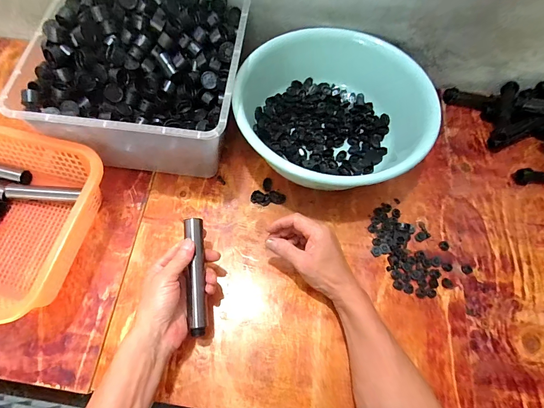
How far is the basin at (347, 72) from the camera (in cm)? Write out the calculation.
Endpoints: (232, 109), (441, 109)
Real span ≈ 34.3 cm
Span in the image = 441 - 232 = 209 px
Focal length ≈ 310 px
Depth = focal length × real span / span in the image = 310 × 34.3 / 209 = 50.9 cm
